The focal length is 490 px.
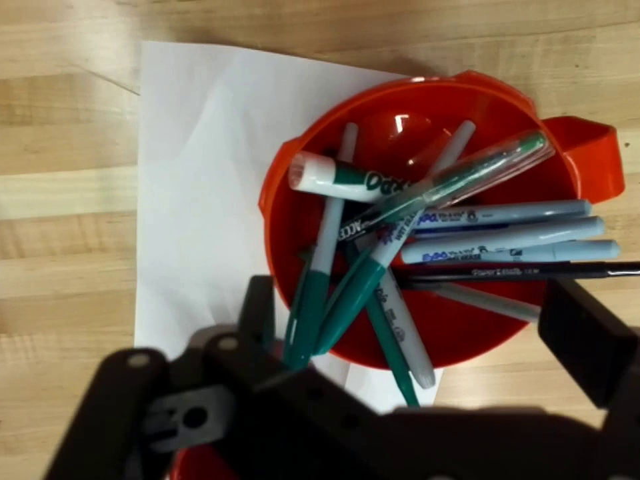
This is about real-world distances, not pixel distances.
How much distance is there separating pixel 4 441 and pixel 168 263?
0.199 metres

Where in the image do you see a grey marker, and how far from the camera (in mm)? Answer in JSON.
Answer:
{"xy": [409, 333], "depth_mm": 232}

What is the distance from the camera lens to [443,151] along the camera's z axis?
24.7 cm

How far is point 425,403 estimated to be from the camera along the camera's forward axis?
0.341m

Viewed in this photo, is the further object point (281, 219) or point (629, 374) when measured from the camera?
point (281, 219)

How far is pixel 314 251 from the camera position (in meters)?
0.234

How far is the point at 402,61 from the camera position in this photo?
0.262 metres

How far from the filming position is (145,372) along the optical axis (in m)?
0.101

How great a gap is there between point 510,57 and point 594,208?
0.349 feet

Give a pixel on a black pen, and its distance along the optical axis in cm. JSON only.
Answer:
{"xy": [531, 270], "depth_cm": 22.0}

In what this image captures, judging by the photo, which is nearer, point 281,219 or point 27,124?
point 281,219

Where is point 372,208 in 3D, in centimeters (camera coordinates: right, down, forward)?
(2.5, -1.5, 23.7)

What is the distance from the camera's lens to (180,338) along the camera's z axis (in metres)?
0.327

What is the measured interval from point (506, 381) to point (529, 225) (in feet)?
0.561

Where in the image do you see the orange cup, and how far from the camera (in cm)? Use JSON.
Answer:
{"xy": [493, 114], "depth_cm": 22.5}

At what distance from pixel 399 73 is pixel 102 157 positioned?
17.4cm

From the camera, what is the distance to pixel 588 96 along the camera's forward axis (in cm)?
27.1

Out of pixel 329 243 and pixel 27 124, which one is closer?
pixel 329 243

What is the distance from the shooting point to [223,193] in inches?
11.37

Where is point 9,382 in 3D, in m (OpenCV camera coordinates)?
(-0.216, 0.099, 0.340)
